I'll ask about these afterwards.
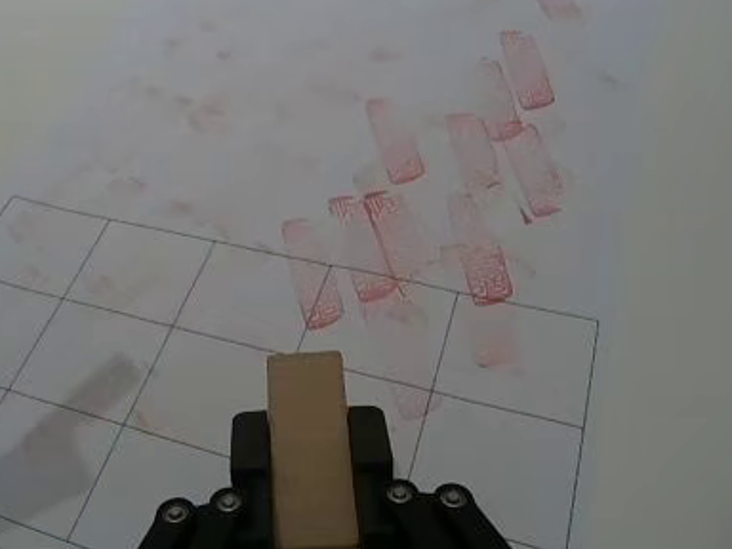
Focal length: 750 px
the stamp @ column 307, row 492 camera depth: 15.7 cm
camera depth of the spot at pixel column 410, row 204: 22.7 cm
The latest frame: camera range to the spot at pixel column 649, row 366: 19.8 cm
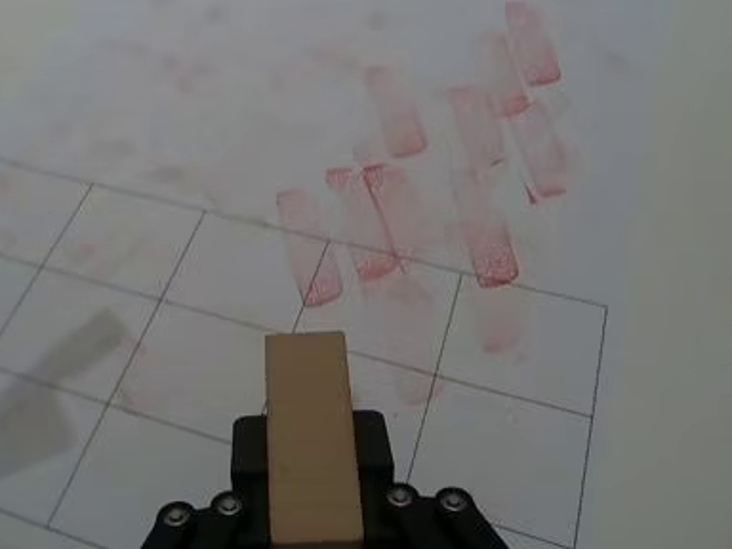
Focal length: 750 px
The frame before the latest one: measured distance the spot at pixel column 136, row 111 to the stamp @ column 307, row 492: 15.6 cm
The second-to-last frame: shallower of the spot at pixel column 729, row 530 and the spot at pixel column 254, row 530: the spot at pixel column 254, row 530
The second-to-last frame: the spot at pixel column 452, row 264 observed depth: 21.7 cm
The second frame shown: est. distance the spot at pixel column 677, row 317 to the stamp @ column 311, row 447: 11.5 cm
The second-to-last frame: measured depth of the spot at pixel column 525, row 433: 19.2 cm
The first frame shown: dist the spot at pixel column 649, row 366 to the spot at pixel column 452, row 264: 5.7 cm
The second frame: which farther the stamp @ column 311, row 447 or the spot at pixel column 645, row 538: the spot at pixel column 645, row 538
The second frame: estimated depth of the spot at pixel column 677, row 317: 21.6 cm
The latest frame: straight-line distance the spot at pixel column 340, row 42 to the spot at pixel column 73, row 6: 10.9 cm
